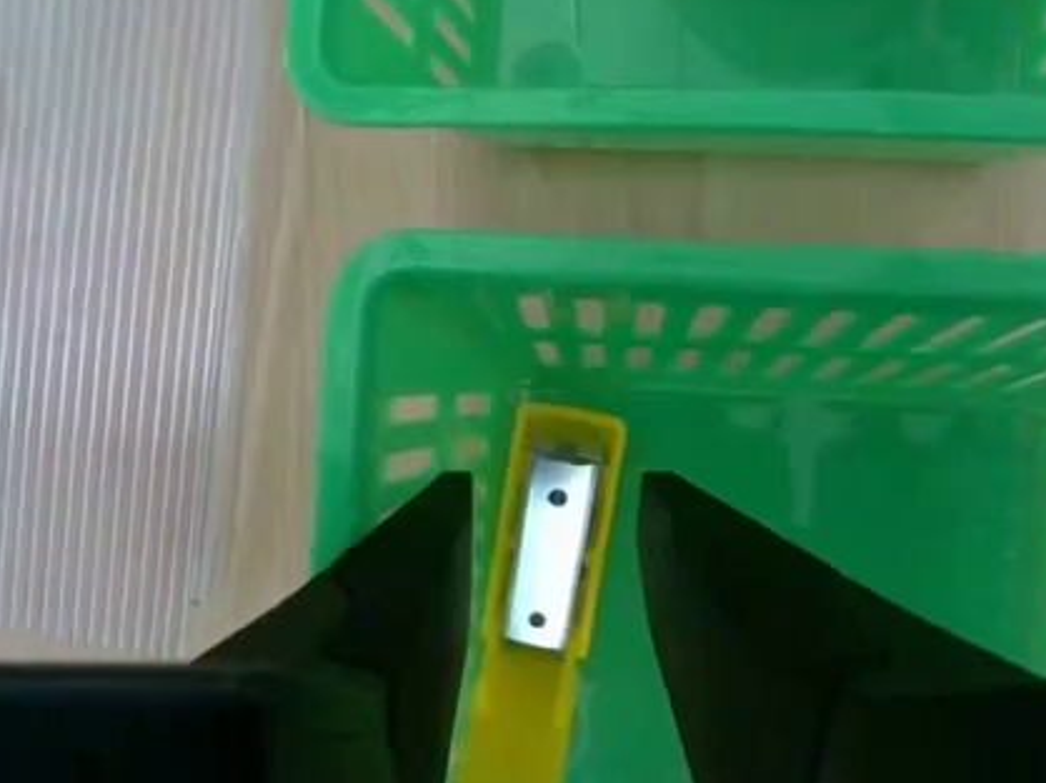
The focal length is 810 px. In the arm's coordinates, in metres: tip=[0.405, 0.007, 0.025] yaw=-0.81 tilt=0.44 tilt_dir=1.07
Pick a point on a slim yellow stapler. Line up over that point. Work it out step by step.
Slim yellow stapler: pixel (549, 564)
Where the gripper would land: (557, 498)
Offset right in the picture ~ 0.000 m
Offset up in the picture ~ -0.009 m
Picture right, in the arm's axes = (cos(yaw), sin(yaw)) = (cos(-0.81), sin(-0.81)) = (0.689, -0.724)
Picture up, in the arm's axes = (-sin(yaw), cos(yaw)) = (0.724, 0.689)
Move = offset right * picture right + offset up * picture up = 0.000 * (0.689, -0.724) + (-0.009) * (0.724, 0.689) = (-0.007, -0.006) m
Target = tip + move = (0.405, 0.007) + (-0.007, -0.006) = (0.398, 0.001) m
Distance to move = sqrt((-0.007)**2 + (-0.006)**2) = 0.009 m
Lined up already (within 0.02 m)? 0.009 < 0.02, so yes
